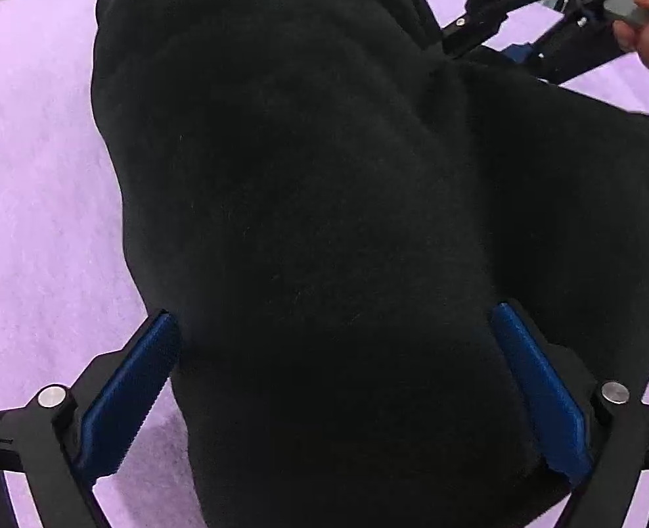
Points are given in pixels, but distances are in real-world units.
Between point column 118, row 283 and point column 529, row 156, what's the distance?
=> The distance is about 7.9 inches.
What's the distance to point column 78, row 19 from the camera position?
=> I'd say 13.9 inches.
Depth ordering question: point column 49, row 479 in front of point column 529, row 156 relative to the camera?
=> Yes
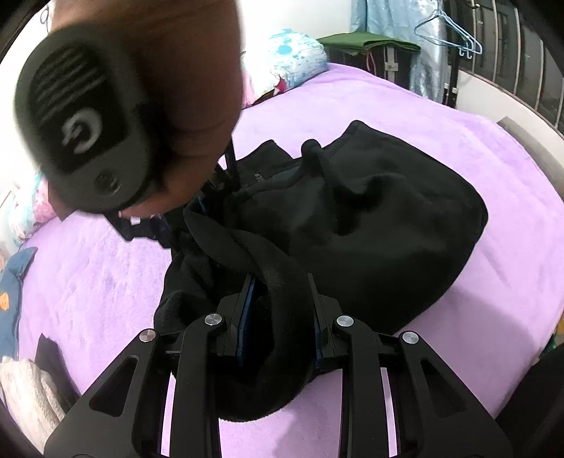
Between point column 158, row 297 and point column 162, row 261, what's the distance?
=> The distance is about 2.7 inches.
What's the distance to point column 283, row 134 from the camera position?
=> I'd say 20.0 inches.
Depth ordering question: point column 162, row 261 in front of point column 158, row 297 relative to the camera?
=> No
